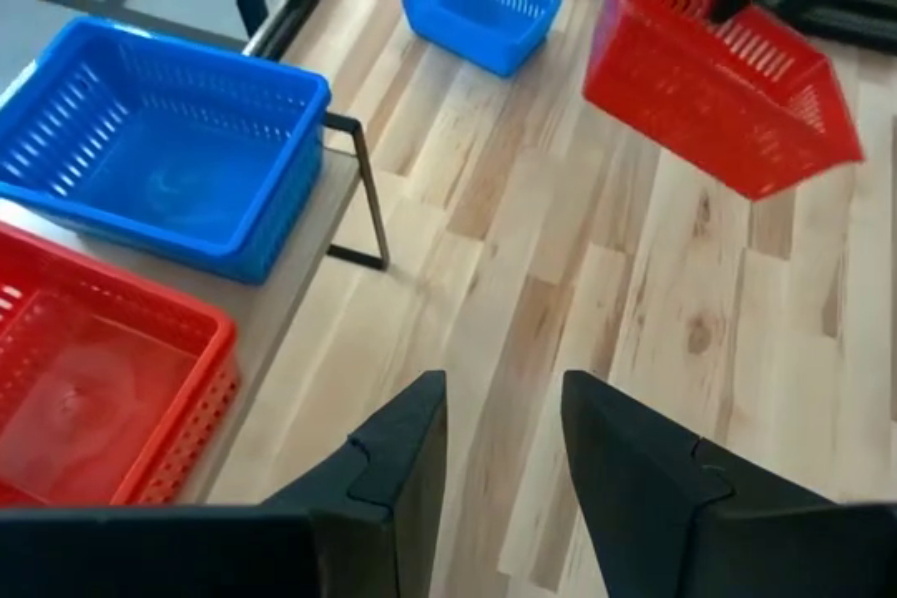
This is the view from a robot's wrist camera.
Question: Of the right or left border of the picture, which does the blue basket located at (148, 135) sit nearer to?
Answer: Left.

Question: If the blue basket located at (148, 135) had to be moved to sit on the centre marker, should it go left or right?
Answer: Right.

